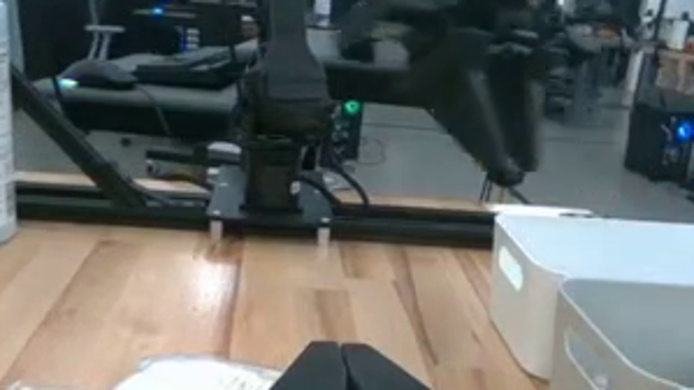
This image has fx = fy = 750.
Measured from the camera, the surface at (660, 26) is 467 centimetres away.
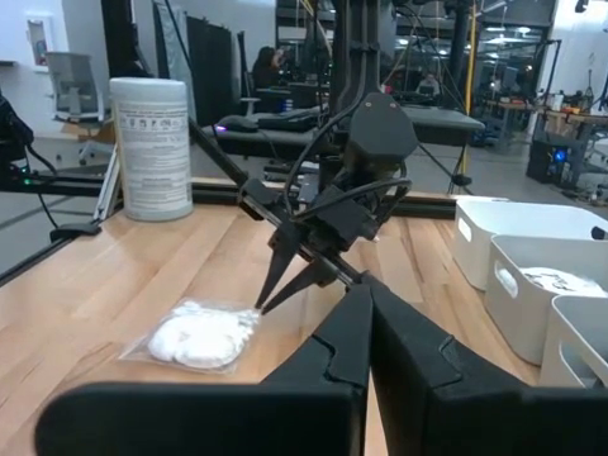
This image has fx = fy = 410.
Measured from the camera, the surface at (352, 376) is 6 centimetres away.
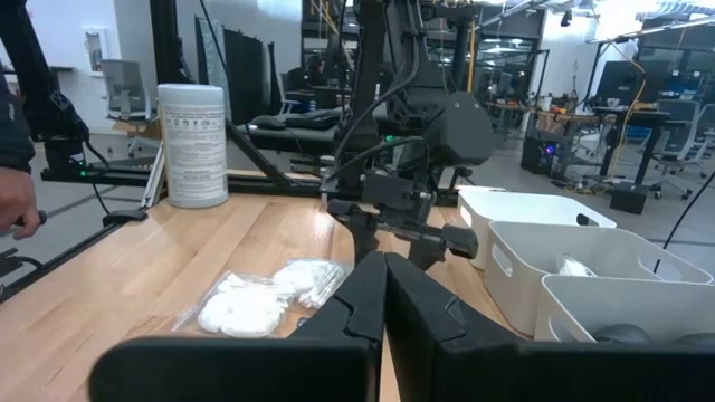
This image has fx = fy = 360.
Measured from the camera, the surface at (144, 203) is 63 centimetres away.
